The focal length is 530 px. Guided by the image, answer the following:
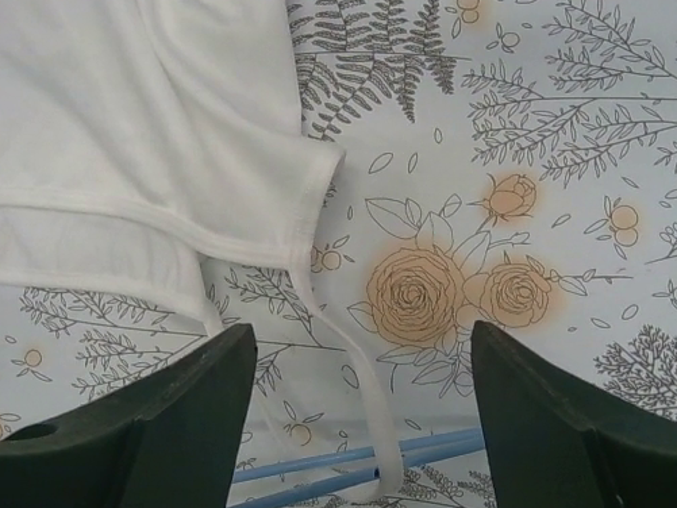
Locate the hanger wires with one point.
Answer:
[327, 461]

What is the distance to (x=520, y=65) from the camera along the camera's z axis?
0.215m

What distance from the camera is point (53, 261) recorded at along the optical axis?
0.253 m

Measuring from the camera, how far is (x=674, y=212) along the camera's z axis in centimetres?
20.1

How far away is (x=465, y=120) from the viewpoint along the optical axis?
0.717 feet

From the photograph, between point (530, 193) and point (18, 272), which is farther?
point (18, 272)

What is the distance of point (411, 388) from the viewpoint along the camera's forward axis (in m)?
0.219

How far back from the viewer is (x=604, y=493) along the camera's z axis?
0.063 m

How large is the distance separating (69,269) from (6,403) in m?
0.072

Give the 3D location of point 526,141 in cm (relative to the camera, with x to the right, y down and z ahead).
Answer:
(7.7, -4.6, 21.3)

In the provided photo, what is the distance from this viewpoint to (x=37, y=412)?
0.828ft

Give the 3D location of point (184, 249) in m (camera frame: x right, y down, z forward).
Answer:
(-0.069, -0.002, 0.241)

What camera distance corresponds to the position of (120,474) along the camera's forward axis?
0.232ft

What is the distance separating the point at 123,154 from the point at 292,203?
8.5cm

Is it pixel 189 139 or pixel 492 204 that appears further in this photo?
pixel 189 139

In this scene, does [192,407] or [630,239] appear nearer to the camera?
[192,407]

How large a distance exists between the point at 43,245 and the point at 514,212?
0.701ft

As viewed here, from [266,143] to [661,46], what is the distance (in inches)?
6.46
